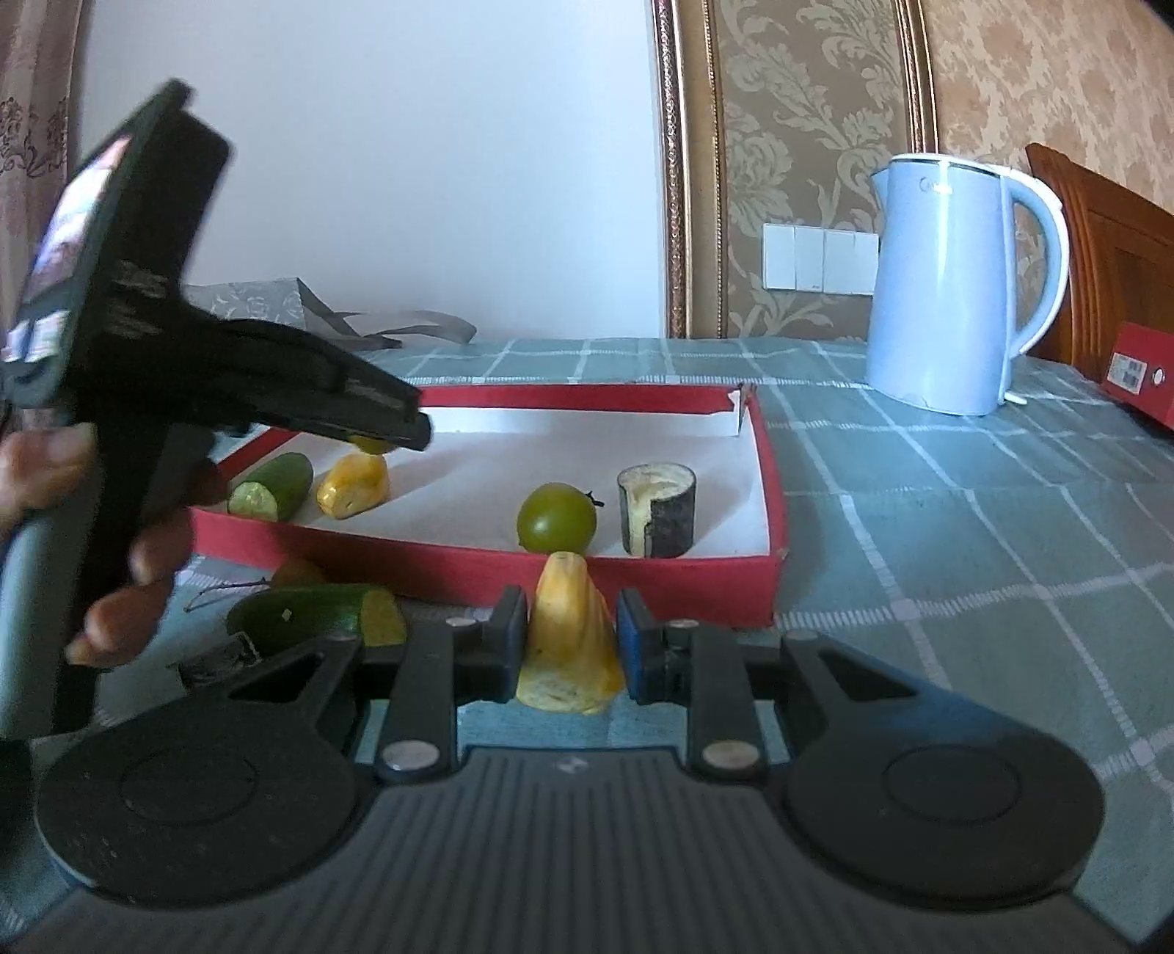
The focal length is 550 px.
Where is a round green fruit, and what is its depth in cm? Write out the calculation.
Location: (556, 518)
Opposite edges: (519, 510), (595, 530)
Apparent size = √((595 - 519)² + (530 - 510)²) = 79 px
Actual size ≈ 3.5 cm
Depth = focal length × actual size / apparent size = 550 × 3.5 / 79 = 24.4 cm
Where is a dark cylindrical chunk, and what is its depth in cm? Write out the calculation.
Location: (658, 494)
Opposite edges: (621, 510), (695, 510)
Apparent size = 695 - 621 = 74 px
Actual size ≈ 3.3 cm
Depth = focal length × actual size / apparent size = 550 × 3.3 / 74 = 24.5 cm
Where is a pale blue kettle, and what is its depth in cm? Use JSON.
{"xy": [943, 336], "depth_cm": 39.2}
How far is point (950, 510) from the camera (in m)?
0.267
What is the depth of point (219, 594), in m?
0.233
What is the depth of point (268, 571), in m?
0.248
